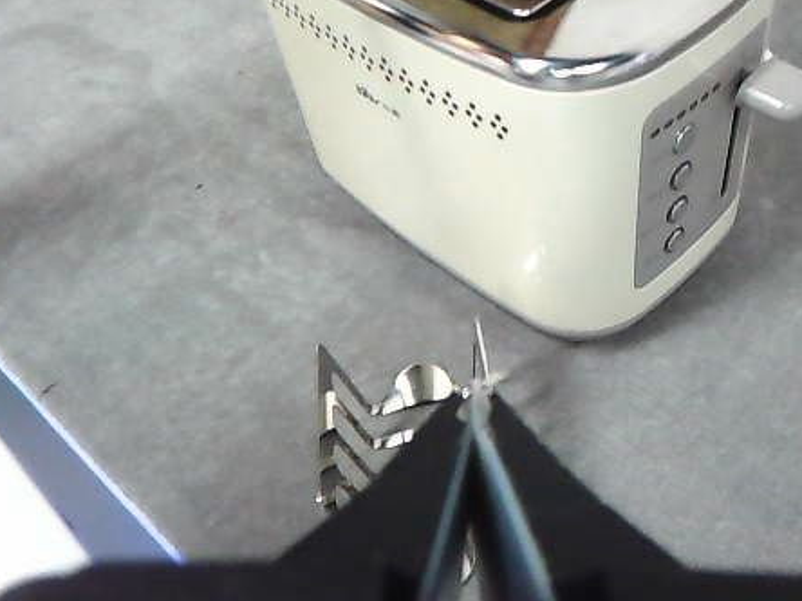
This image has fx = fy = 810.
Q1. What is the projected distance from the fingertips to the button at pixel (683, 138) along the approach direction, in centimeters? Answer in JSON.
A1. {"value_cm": 21.5}

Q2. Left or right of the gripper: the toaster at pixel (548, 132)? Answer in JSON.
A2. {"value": "right"}

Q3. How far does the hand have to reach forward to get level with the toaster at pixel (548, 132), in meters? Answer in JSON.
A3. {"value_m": 0.189}

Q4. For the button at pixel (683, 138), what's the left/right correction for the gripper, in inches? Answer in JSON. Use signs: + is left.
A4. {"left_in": -3.3}

